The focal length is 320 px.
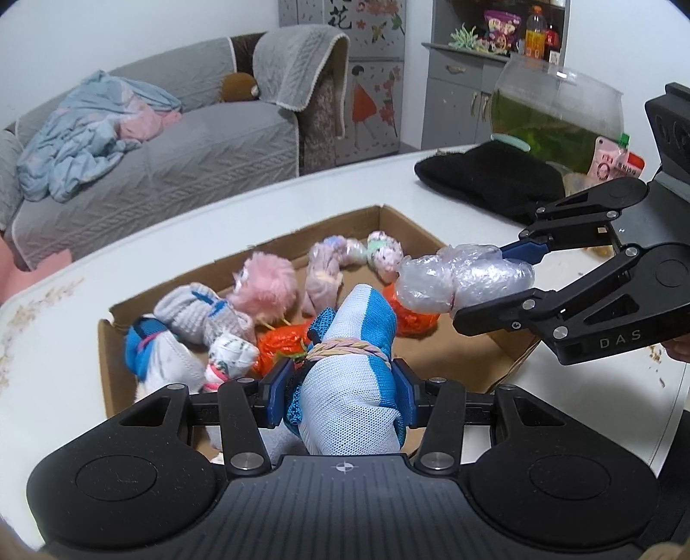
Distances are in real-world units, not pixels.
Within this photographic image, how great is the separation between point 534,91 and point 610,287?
534mm

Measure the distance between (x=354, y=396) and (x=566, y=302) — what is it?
0.102m

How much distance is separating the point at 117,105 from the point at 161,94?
0.763 ft

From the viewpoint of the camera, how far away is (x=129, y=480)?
4.4 cm

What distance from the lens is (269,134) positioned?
1.048m

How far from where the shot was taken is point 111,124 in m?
0.847

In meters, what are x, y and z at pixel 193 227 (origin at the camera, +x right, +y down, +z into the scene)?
(-0.214, -0.092, 0.417)

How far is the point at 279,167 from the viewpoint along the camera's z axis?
1146 millimetres

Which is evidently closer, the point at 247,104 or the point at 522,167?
the point at 522,167

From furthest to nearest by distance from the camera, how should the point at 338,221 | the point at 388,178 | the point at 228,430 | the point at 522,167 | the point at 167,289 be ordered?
the point at 388,178 > the point at 522,167 > the point at 338,221 > the point at 167,289 > the point at 228,430

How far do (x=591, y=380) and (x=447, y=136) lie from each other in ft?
4.821

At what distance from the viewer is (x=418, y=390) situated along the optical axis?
0.346ft

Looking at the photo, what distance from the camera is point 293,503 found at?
47 millimetres

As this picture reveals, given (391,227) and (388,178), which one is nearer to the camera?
(391,227)

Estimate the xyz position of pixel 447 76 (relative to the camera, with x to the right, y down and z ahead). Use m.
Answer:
(0.480, -1.016, 1.212)

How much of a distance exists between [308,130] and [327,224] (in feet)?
3.273

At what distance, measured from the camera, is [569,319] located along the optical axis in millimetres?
115

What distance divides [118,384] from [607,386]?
446 millimetres

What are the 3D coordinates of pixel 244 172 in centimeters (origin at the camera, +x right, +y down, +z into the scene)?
(-36.5, -43.7, 107.7)

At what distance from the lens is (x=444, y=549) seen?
0.121 ft

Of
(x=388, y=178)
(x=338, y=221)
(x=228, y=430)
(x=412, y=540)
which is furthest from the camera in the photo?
(x=388, y=178)

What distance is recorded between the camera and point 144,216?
94.2cm

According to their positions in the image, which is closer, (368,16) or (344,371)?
(344,371)
